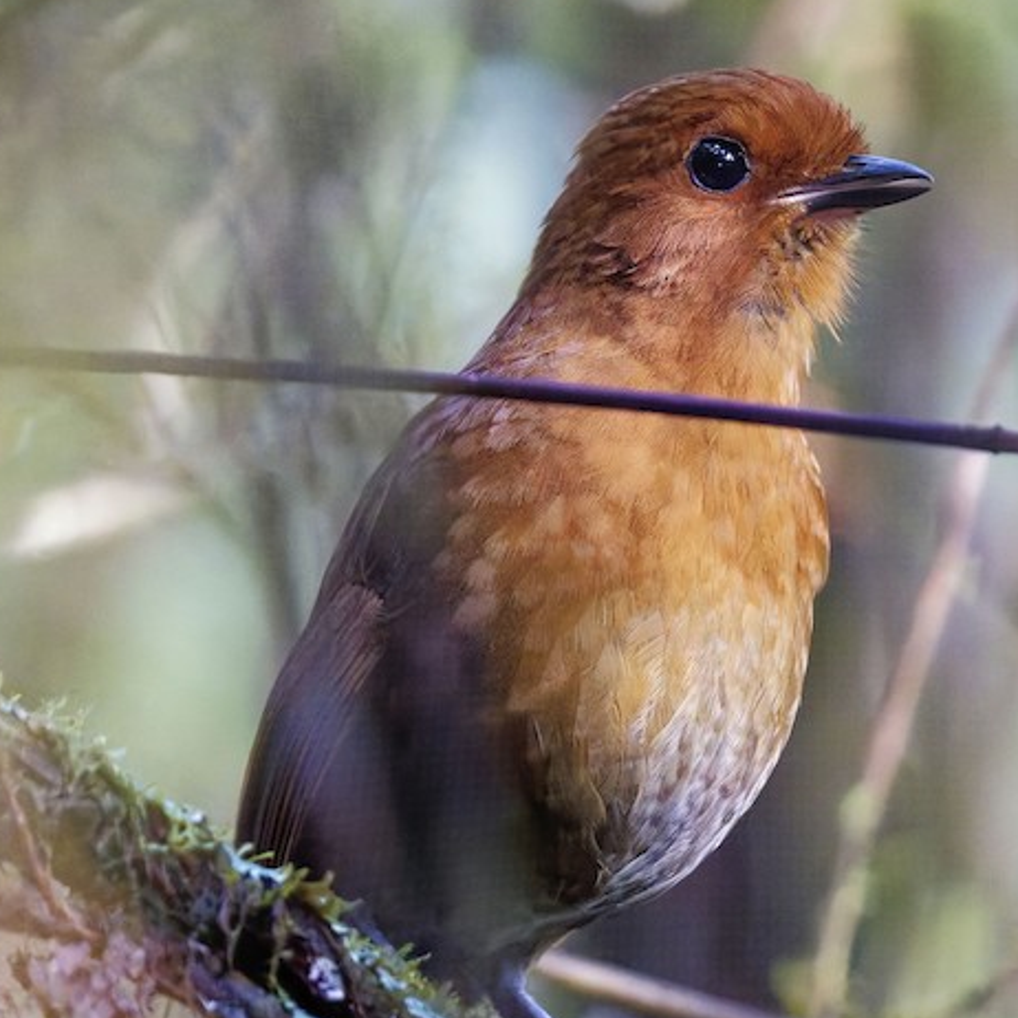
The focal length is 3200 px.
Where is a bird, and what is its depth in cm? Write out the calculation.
Position in the image: (587, 560)
Opposite edges: (419, 957), (785, 78)
Apparent span = sqrt((785 - 419)**2 + (957 - 78)**2) = 952 px
Real span ~ 15.6 cm
Distance from the camera = focal length * real span / apparent span = 3200 * 15.6 / 952 = 52.4 cm
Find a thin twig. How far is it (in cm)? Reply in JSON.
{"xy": [739, 413], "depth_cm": 41.8}
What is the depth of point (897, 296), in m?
0.603
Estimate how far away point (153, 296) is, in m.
0.572
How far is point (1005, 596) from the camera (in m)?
0.597
